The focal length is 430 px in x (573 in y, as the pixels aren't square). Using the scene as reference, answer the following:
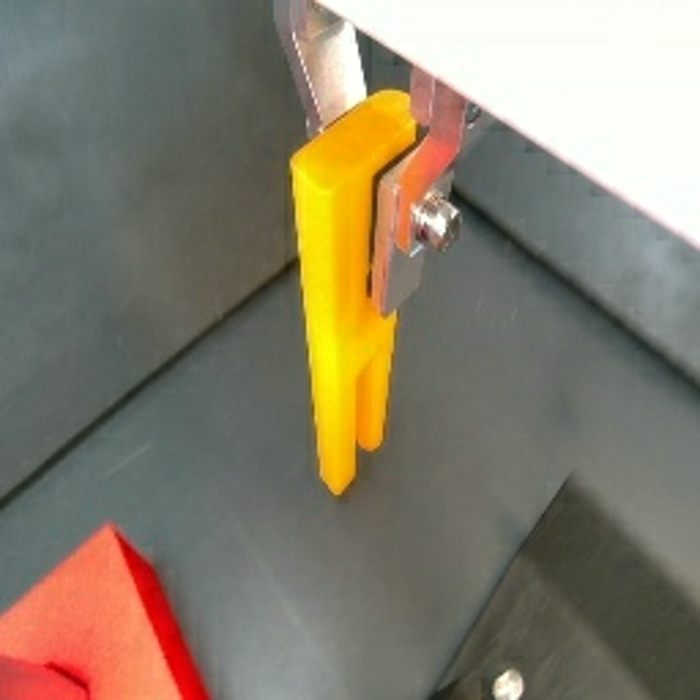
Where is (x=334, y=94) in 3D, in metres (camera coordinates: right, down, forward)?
(-0.002, -0.056, 0.123)

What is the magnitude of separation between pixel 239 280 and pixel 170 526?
12.7cm

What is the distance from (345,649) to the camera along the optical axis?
0.208m

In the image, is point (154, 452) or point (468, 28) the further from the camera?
point (154, 452)

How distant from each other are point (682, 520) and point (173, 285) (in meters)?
0.315

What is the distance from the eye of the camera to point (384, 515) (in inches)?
9.36

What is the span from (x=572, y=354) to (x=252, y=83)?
0.840 feet

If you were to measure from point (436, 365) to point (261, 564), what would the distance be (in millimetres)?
142

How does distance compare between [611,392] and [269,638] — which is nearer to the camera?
[269,638]

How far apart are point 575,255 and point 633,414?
0.089 meters

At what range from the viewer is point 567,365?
0.281m

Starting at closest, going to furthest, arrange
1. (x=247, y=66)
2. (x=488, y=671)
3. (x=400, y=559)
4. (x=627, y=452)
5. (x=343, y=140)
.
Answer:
1. (x=343, y=140)
2. (x=488, y=671)
3. (x=400, y=559)
4. (x=627, y=452)
5. (x=247, y=66)

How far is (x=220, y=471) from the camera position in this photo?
0.249m

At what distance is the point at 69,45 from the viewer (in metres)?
0.238

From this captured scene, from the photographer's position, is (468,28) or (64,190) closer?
(468,28)

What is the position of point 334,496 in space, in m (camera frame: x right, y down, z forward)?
(-0.004, 0.061, 0.242)

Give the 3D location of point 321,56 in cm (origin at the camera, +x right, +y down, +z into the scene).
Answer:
(-0.6, -6.1, 11.7)

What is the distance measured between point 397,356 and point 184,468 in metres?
0.142

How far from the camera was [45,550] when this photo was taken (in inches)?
9.04

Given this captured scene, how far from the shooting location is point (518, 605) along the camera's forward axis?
0.210 m

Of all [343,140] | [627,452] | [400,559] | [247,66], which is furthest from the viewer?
[247,66]

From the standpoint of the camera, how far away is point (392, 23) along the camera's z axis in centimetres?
8.4

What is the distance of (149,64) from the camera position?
10.15 inches
